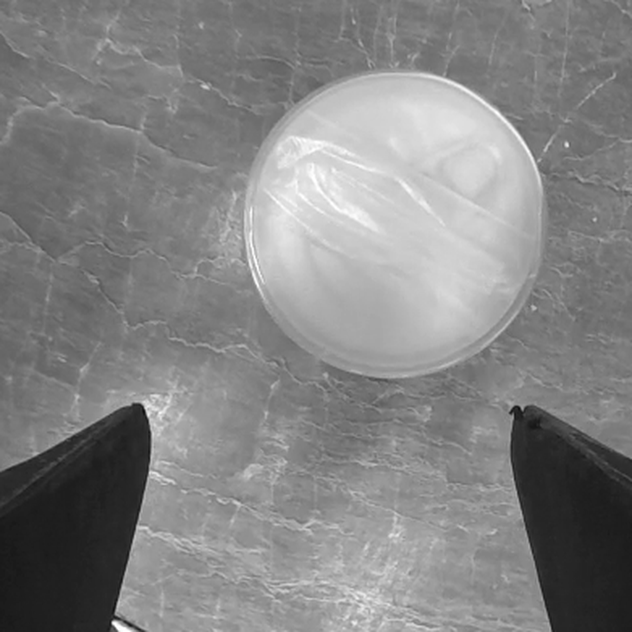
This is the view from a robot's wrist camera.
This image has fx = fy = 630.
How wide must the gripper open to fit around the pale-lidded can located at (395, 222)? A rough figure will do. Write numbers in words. seven centimetres
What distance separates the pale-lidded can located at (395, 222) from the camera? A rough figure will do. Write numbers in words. fifteen centimetres
